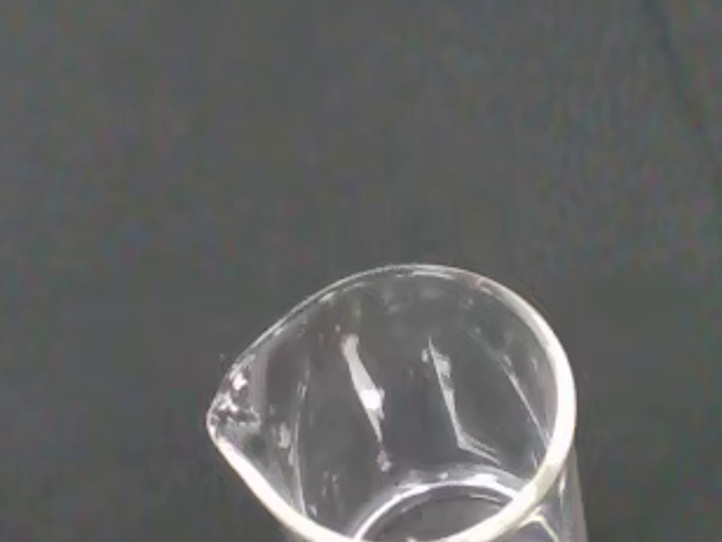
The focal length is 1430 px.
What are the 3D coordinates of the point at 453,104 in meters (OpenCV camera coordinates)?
(0.030, -0.054, 0.469)

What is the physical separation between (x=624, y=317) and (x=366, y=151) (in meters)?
0.104

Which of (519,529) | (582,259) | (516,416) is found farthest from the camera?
(582,259)

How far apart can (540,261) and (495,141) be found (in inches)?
1.99

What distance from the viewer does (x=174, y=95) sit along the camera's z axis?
1.626 feet

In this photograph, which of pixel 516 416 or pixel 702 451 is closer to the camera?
pixel 516 416

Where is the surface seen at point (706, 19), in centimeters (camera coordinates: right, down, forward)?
(11.0, -8.1, 47.2)

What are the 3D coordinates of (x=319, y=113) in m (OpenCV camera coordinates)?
(-0.014, -0.053, 0.478)

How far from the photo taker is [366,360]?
319mm

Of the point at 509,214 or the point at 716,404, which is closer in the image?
the point at 716,404

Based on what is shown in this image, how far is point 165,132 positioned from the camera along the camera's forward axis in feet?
1.593

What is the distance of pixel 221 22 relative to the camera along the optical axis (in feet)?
1.687

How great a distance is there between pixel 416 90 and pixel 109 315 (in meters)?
0.126

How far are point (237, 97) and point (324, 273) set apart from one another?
3.40 inches

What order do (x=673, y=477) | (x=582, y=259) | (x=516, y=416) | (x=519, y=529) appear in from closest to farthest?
1. (x=519, y=529)
2. (x=516, y=416)
3. (x=673, y=477)
4. (x=582, y=259)

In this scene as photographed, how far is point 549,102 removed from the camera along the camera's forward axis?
462 mm

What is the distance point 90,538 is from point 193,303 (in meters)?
0.081

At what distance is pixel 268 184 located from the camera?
46.2 cm

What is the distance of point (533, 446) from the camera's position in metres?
0.317

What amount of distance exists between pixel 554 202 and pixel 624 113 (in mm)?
41

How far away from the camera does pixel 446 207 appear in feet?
1.451

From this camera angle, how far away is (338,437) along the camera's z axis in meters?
0.329
